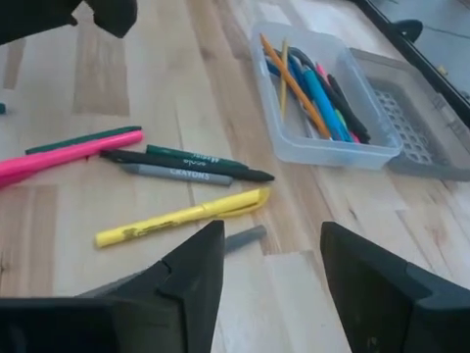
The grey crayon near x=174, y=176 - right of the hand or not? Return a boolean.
False
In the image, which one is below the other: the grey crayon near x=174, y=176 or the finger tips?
The finger tips
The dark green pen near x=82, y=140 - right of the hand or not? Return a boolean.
False
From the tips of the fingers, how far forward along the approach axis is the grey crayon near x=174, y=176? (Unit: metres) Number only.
0.143
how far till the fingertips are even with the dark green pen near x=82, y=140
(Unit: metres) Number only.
0.145
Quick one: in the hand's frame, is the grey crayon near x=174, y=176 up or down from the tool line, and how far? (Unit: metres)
0.032 down
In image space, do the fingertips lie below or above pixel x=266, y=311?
Above
